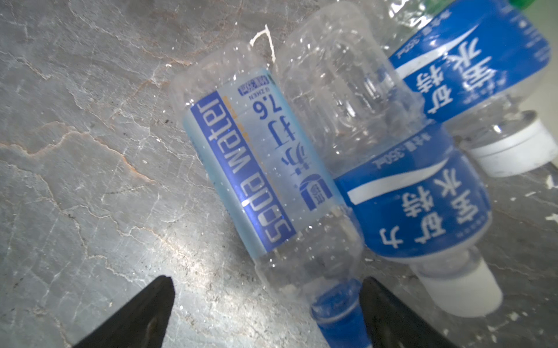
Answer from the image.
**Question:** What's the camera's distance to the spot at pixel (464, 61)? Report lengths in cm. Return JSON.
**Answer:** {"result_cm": 9.3}

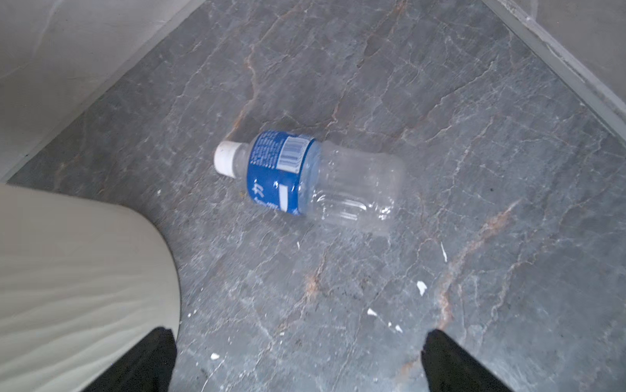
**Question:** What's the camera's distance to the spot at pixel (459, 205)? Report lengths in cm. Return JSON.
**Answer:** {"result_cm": 23.2}

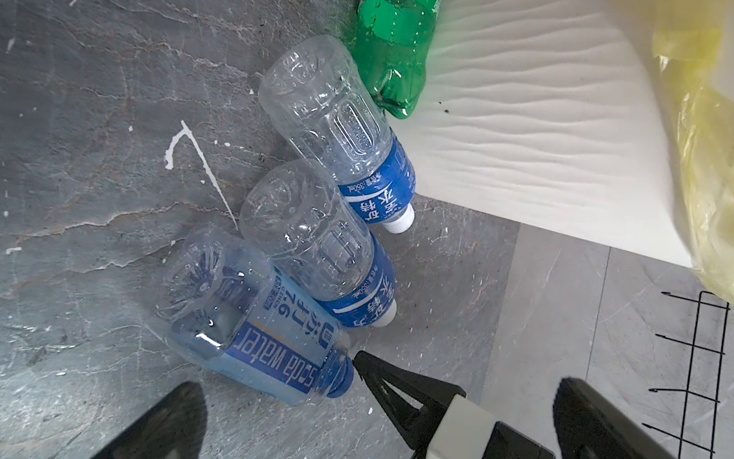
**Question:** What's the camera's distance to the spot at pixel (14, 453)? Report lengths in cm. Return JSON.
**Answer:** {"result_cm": 17.3}

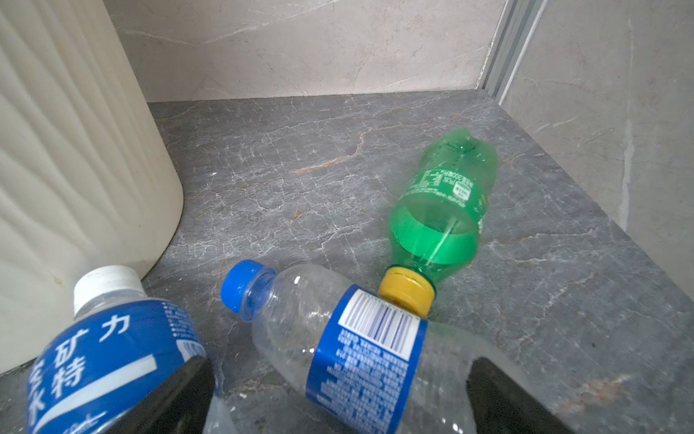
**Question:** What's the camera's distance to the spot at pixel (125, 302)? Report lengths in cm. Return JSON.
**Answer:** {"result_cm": 12.3}

